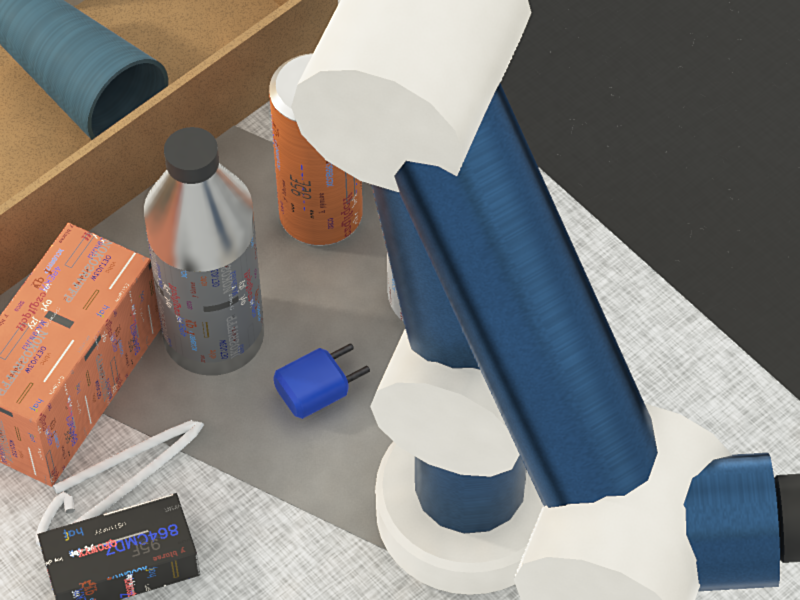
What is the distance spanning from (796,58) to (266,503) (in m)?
1.34

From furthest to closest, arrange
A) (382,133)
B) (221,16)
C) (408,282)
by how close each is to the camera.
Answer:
1. (221,16)
2. (408,282)
3. (382,133)

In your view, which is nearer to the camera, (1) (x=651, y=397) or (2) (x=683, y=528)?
(2) (x=683, y=528)

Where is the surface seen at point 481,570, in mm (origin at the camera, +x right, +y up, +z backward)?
(46, -154, -1469)

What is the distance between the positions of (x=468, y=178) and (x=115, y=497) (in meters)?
0.44

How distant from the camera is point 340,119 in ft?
3.84

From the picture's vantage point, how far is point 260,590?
150.0 centimetres

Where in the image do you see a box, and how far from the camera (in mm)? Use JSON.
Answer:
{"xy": [70, 348], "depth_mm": 1502}

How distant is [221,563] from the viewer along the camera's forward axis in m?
1.51

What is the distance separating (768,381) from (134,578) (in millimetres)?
403

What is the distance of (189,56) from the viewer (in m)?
1.72

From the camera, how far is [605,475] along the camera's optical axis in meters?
1.21

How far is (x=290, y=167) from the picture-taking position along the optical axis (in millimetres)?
1567

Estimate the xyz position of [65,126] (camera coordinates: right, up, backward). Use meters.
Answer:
(-0.218, 0.113, -1.685)

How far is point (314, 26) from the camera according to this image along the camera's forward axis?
168.0 cm

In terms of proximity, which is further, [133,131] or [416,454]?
[133,131]

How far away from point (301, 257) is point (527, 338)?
1.496 ft

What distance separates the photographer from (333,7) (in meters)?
1.68
